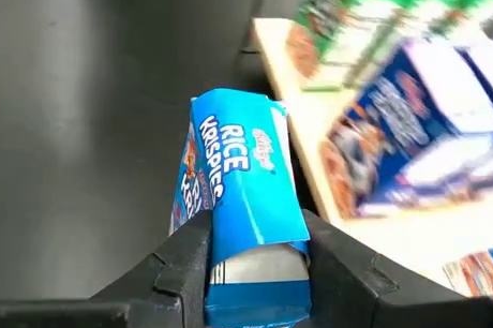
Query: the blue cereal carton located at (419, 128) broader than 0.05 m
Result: Yep.
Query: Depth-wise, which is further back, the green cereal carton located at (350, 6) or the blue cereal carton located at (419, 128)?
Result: The green cereal carton is further away.
